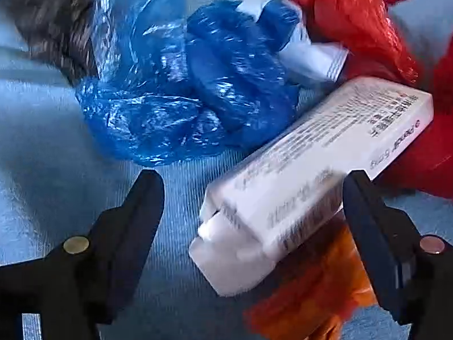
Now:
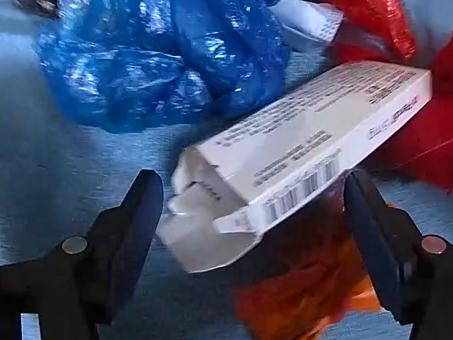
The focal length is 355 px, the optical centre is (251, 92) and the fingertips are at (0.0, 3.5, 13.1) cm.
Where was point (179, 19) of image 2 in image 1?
[194, 68]
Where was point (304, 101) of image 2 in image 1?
[312, 134]
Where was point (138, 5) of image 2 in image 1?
[160, 59]
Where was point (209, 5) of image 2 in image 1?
[218, 55]
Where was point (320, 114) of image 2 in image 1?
[326, 149]
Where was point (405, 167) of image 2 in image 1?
[409, 182]
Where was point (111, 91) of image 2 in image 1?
[141, 130]
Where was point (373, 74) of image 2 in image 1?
[377, 101]
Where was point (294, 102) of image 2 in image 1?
[303, 136]
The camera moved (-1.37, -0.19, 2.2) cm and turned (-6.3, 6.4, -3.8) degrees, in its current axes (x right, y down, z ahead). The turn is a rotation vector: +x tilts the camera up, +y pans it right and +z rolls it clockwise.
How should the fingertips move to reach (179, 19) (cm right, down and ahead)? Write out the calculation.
In image 1: (194, 68)
Lens distortion: too large to triangulate
Estimated depth ≈ 13.6 cm
Right of the camera = (x - centre x) × depth / focal length = (179 - 251) × 13.6 / 355 = -2.8 cm
Down from the camera = (y - centre y) × depth / focal length = (19 - 92) × 13.6 / 355 = -2.8 cm
Offset = (right, down, depth) - fingertips = (-2.8, -2.8, 13.6) - (0.0, 3.5, 13.1) = (-2.8, -6.3, 0.5) cm
Between the fingers? no
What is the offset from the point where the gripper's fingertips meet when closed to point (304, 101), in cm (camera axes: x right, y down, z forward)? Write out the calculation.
In image 1: (312, 134)
Lens distortion: small
Without the rotation = (312, 134) rotated by (6.3, -6.4, 3.8) degrees = (270, 97)
Disparity in x = 270 - 304 = -34 px
Pixels from centre = 270 - 251 = 19 px
Depth = (focal length × move right - pixels from centre × move ahead) / disparity = (355 × (-1.37) - 19 × 2.2) / (-34) = (-486.35 - 41.8) / (-34) = -528.15 / (-34) = 15.5 cm
Right of the camera = (x - centre x) × depth / focal length = (304 - 251) × 15.5 / 355 = 2.3 cm
Down from the camera = (y - centre y) × depth / focal length = (101 - 92) × 15.5 / 355 = 0.4 cm
Offset = (right, down, depth) - fingertips = (2.3, 0.4, 15.5) - (0.0, 3.5, 13.1) = (2.3, -3.1, 2.4) cm
Between the fingers? no
